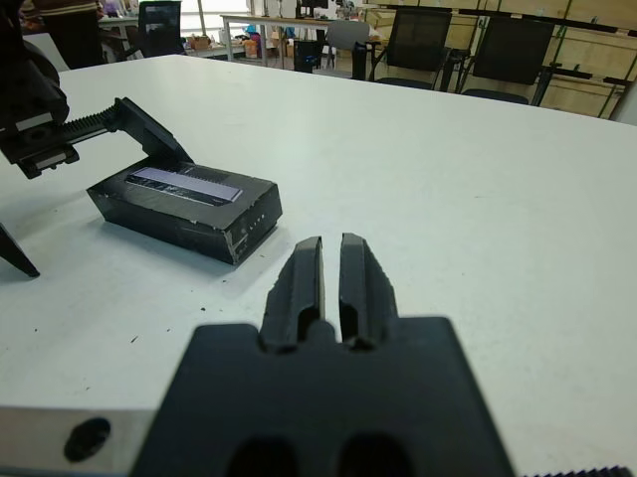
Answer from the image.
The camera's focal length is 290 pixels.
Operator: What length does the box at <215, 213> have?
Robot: 0.121 m.
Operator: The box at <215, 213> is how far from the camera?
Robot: 0.169 m.
